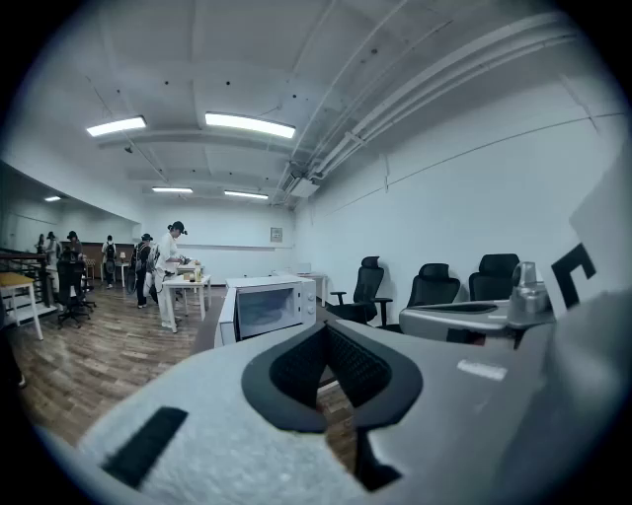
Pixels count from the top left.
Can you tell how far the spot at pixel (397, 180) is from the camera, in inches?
71.8 inches
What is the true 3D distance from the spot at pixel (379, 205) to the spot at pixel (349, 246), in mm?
929 millimeters
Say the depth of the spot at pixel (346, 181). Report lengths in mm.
2852 millimeters
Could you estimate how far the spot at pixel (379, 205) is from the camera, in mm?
2112 millimeters
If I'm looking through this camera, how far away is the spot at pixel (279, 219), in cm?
532.8 centimeters
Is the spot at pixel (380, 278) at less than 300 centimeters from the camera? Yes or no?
yes
